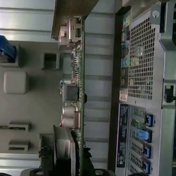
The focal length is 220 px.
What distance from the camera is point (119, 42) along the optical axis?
0.42 m

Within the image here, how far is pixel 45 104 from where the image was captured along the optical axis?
1.353 ft

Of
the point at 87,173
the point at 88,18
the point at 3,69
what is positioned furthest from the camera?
the point at 88,18

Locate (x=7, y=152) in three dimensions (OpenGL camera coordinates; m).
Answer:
(-0.143, -0.117, -0.382)

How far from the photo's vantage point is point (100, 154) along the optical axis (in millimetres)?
435

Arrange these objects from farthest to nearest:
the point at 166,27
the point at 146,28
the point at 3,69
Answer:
1. the point at 3,69
2. the point at 146,28
3. the point at 166,27

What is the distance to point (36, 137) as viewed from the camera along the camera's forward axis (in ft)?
1.34

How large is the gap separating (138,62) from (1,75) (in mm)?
238

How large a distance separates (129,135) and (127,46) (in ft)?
0.52

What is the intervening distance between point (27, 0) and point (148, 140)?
0.32 m

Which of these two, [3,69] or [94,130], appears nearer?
[3,69]

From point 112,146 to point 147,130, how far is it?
0.13 meters

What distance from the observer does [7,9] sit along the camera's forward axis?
402 mm

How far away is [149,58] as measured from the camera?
31.6 centimetres

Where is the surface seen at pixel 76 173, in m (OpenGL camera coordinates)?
(-0.006, -0.046, -0.121)

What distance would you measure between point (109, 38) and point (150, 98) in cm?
17.3

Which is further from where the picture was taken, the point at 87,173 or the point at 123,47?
the point at 123,47

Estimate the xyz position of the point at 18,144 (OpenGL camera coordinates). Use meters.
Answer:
(-0.123, -0.101, -0.381)

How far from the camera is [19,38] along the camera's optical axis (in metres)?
0.41

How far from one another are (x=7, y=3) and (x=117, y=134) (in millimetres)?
319

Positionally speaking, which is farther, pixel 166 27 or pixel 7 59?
pixel 7 59

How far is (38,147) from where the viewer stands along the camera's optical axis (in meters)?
0.41

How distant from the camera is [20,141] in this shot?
1.313 feet
